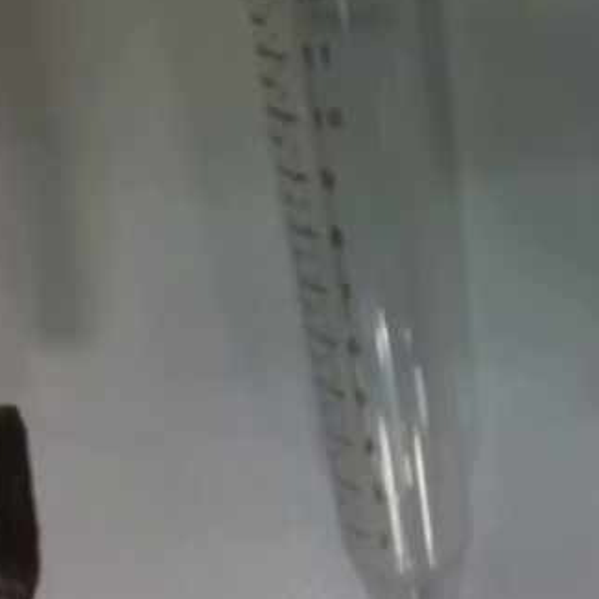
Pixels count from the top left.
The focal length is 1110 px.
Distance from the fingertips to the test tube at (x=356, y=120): 4.3cm.
